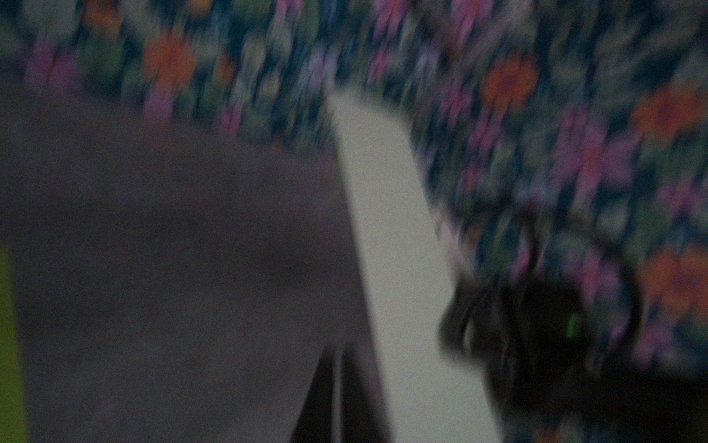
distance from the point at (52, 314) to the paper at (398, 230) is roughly 324 millimetres
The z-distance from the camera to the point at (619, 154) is 503 millimetres.
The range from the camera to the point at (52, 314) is 230 millimetres.
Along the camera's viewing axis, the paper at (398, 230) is 170 millimetres out.
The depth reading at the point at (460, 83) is 699 millimetres.
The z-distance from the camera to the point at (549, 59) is 567 millimetres.
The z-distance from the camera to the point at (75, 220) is 276 millimetres.
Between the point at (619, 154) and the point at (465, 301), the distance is 603 millimetres.
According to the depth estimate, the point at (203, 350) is 295 millimetres from the camera.
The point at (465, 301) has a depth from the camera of 180 millimetres.
